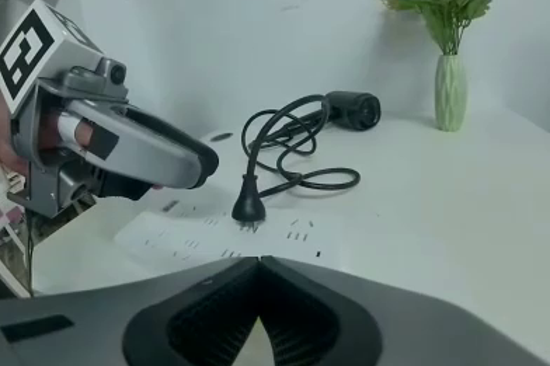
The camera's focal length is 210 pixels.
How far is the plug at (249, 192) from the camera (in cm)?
17.1
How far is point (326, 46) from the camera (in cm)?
45.9
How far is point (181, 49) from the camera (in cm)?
63.5
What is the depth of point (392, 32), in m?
0.384
